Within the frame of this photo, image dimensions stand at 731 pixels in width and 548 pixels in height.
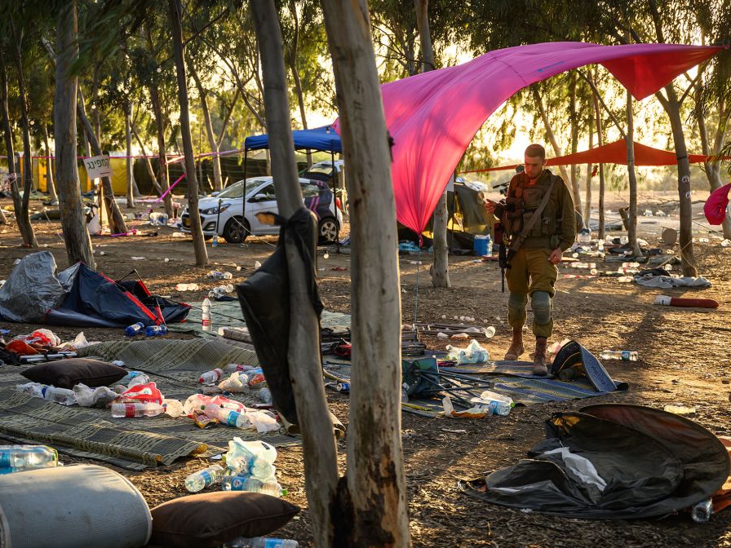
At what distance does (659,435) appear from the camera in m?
4.72

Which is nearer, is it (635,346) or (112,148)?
(635,346)

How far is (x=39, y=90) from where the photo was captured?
35.6m

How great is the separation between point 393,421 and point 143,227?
2463 cm

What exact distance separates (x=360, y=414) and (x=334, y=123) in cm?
792

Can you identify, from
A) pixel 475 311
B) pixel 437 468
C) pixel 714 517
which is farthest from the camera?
pixel 475 311

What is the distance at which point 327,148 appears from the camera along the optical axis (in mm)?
16787

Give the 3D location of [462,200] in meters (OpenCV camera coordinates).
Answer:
(2.37, -1.82, 21.17)

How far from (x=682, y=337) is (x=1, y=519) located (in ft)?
27.2

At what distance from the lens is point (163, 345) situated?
8002 millimetres

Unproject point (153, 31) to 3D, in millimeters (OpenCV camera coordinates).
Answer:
(-7253, -8312, 29292)

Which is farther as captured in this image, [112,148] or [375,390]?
[112,148]

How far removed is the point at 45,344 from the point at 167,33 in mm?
25868

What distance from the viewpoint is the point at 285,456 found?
513 centimetres

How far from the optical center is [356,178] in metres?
2.99

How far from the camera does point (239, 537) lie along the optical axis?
3.70 m

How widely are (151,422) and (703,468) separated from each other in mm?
3445

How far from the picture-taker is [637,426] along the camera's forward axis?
4.82 meters

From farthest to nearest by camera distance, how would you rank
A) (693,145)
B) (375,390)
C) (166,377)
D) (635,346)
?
(693,145) > (635,346) > (166,377) > (375,390)

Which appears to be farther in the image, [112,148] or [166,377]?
[112,148]

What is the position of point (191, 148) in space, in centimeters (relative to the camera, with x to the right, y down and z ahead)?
(-320, -232, 1574)

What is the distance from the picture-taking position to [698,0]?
575 inches

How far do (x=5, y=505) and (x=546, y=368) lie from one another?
5.14 m
